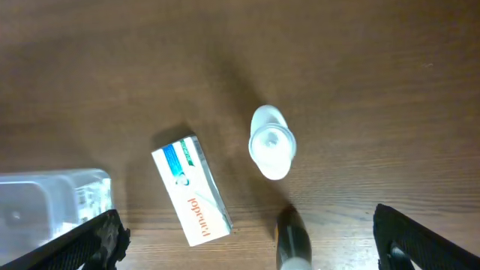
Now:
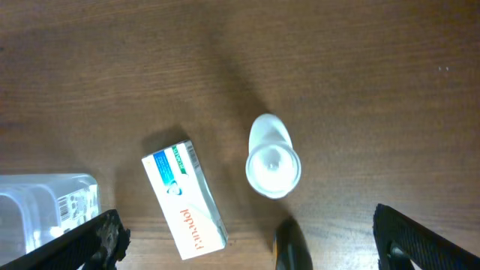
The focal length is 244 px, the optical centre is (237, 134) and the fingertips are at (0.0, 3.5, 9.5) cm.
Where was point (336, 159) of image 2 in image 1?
[331, 150]
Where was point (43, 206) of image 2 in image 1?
[65, 194]
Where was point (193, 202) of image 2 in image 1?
[200, 192]
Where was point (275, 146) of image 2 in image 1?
[273, 128]
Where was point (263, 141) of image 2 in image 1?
[263, 125]
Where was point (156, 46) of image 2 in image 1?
[162, 51]
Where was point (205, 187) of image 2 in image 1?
[211, 179]
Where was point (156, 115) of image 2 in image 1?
[164, 114]
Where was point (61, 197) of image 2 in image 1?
[79, 188]
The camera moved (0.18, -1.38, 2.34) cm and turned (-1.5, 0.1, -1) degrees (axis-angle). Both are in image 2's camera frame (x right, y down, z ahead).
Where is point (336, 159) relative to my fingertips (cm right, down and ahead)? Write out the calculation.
Match in image 1: (331, 150)
Lens distortion: small
With the camera's turn undone = (331, 150) rotated by (1.5, -0.1, 1) degrees = (330, 145)
Shift in y = 145 - 159 = -14 px
Pixels from centre = 145 - 134 = 11 px
Depth = (focal length * move down - pixels from centre * move ahead) / shift = (244 * (-1.38) - 11 * 2.34) / (-14) = (-336.72 - 25.74) / (-14) = -362.46 / (-14) = 25.9 cm
Right of the camera = (x - centre x) * depth / focal length = (336 - 237) * 25.9 / 244 = 10.5 cm
Down from the camera = (y - centre y) * depth / focal length = (159 - 134) * 25.9 / 244 = 2.7 cm
Offset = (right, down, depth) - fingertips = (10.5, 2.7, 25.9) - (0.0, 3.5, 9.5) = (10.5, -0.8, 16.4) cm
Between the fingers? no
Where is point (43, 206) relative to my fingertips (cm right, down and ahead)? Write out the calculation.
Match in image 1: (65, 194)
Lens distortion: small
With the camera's turn undone = (65, 194) rotated by (1.5, -0.1, 1) degrees = (64, 184)
Shift in y = 184 - 206 = -22 px
Pixels from centre = 184 - 134 = 50 px
Depth = (focal length * move down - pixels from centre * move ahead) / shift = (244 * (-1.38) - 50 * 2.34) / (-22) = (-336.72 - 117) / (-22) = -453.72 / (-22) = 20.6 cm
Right of the camera ~ -16.7 cm
Down from the camera ~ 6.2 cm
Offset = (right, down, depth) - fingertips = (-16.7, 6.2, 20.6) - (0.0, 3.5, 9.5) = (-16.7, 2.7, 11.1) cm
Between the fingers? no
